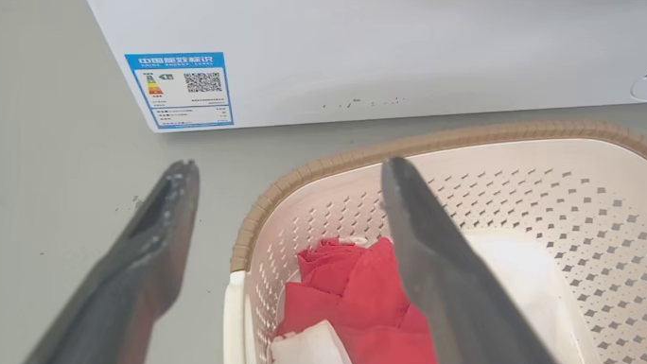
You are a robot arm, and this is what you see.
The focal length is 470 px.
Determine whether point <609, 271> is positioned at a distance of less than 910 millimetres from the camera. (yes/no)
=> Yes
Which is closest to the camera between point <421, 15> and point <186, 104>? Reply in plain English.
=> Going with point <421, 15>.
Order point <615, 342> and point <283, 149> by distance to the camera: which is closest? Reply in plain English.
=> point <615, 342>
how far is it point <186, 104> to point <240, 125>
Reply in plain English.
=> Best guess: 59 millimetres.
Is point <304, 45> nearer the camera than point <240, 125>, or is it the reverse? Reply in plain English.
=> Point <304, 45> is closest.
